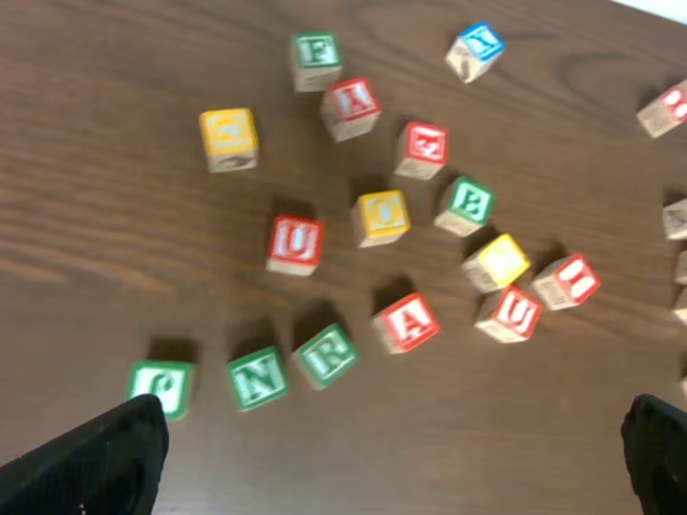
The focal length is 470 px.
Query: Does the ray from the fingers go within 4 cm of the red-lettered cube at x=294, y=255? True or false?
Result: False.
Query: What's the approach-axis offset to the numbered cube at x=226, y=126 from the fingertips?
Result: Approximately 23.5 cm.
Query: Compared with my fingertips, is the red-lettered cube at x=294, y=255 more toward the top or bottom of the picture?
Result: Top.
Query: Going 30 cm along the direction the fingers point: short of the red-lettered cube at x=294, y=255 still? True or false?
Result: False.
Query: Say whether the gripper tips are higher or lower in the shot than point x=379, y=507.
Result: Higher.
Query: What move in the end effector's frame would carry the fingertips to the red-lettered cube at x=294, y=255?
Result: 6.1 cm left; 5.5 cm down; 19.3 cm forward.
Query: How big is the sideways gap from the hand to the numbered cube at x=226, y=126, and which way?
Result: 10.6 cm left.
